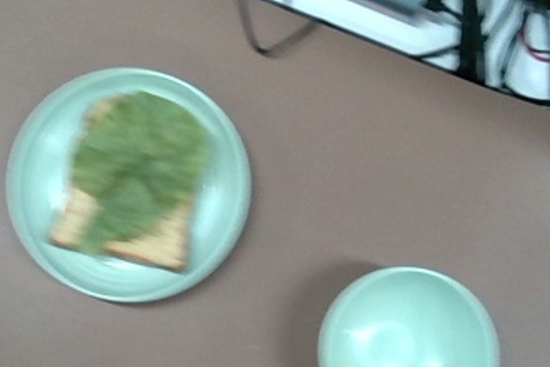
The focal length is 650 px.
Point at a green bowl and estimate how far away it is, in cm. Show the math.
Location: (410, 354)
Edges: (319, 354), (499, 354)
Span in the image = 499 − 319 = 180 px
Actual span ≈ 14.0 cm
Depth = focal length × actual span ÷ span in the image = 650 × 14.0 ÷ 180 = 50.6 cm
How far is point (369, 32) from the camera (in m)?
0.590
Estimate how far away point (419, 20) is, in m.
0.592
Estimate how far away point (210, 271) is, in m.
0.559
